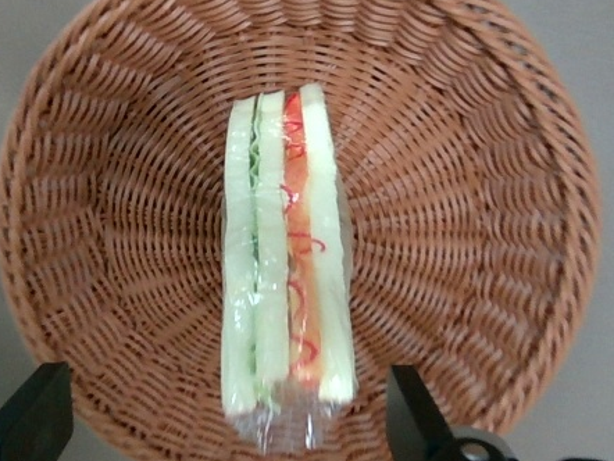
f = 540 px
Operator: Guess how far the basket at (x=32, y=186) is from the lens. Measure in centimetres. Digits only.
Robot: 26.3
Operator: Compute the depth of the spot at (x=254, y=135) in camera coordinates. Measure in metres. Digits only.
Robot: 0.249
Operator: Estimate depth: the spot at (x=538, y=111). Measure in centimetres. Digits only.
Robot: 23.9
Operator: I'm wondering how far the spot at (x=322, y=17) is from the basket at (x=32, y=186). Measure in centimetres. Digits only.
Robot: 17.0
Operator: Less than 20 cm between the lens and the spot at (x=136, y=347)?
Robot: no
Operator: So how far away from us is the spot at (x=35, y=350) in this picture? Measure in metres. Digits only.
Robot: 0.279
